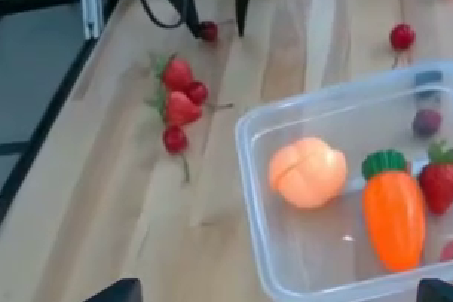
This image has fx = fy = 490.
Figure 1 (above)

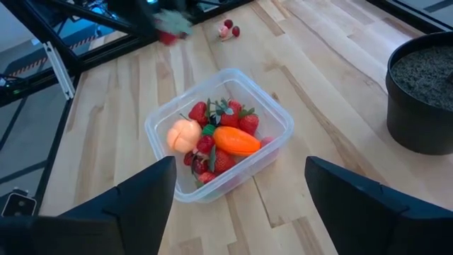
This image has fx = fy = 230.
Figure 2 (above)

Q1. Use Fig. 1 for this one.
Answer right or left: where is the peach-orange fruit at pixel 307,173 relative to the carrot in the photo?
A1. Left.

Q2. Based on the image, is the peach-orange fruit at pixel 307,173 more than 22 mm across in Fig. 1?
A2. Yes.

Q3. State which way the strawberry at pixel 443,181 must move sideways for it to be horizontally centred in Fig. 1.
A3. Left.

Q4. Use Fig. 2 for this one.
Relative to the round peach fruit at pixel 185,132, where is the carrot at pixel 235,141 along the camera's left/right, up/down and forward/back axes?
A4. 74 mm to the right; 12 mm down; 24 mm back.

